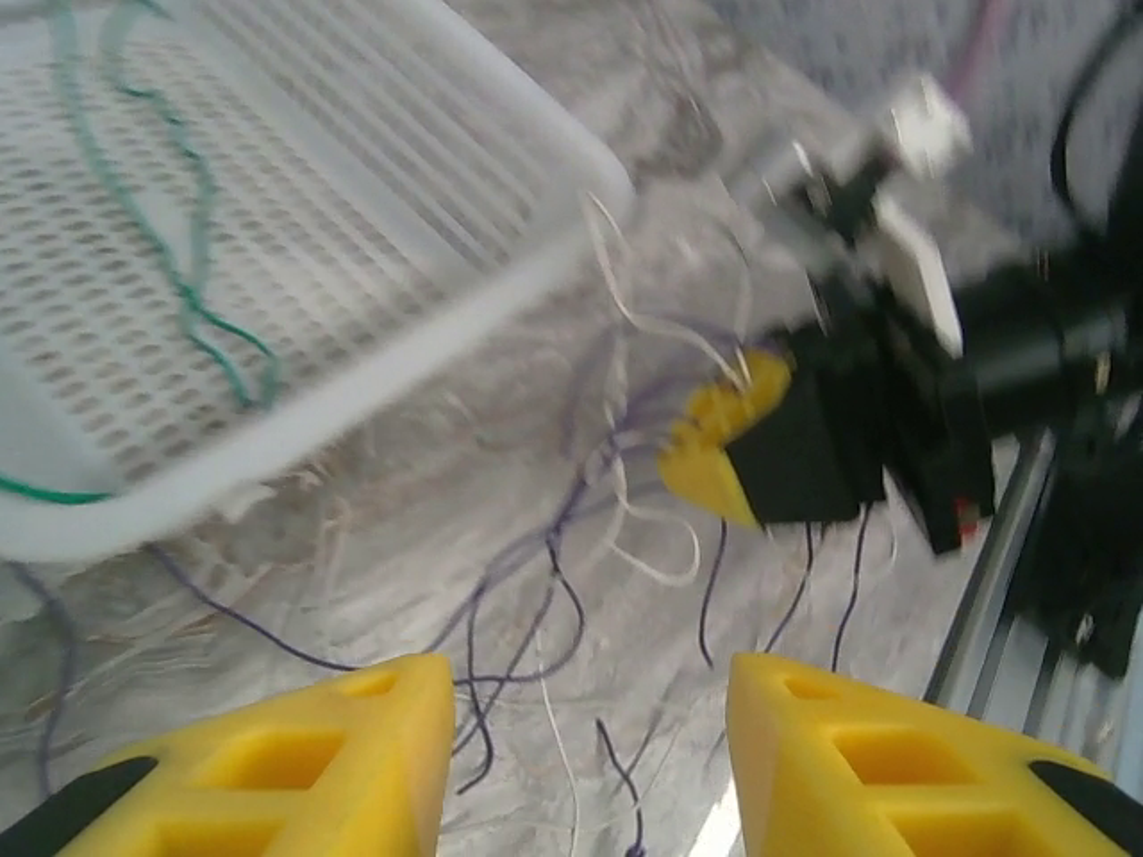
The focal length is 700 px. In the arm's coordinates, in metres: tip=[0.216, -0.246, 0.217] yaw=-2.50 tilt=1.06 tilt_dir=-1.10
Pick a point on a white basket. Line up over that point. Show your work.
White basket: pixel (402, 177)
Where the gripper would land: (431, 818)
Gap right in the picture ≈ -0.054 m
Gap up in the picture ≈ 0.291 m
Picture right, in the arm's axes = (cos(yaw), sin(yaw)) = (cos(-2.50), sin(-2.50)) = (-0.801, -0.598)
Picture up, in the arm's axes = (-sin(yaw), cos(yaw)) = (0.598, -0.801)
Move = gap right × picture right + gap up × picture up = -0.054 × (-0.801, -0.598) + 0.291 × (0.598, -0.801) = (0.217, -0.201) m
Target = tip + move = (0.216, -0.246) + (0.217, -0.201) = (0.433, -0.447) m
Distance to move = √(0.217² + (-0.201)²) = 0.296 m
Lined up already (within 0.02 m)? 0.296 ≥ 0.02, so no
